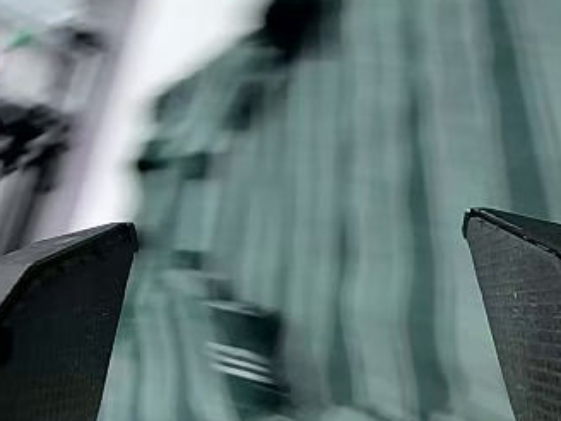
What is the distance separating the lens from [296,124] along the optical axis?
1.038 ft

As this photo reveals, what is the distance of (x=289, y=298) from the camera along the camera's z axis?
0.263 meters

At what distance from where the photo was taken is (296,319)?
25.4 cm

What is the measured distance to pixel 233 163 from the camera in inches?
14.13

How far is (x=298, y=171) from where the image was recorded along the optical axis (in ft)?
0.973

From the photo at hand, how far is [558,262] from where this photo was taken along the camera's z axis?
0.070 m

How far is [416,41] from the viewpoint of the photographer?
0.256 metres

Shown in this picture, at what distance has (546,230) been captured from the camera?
0.079 metres
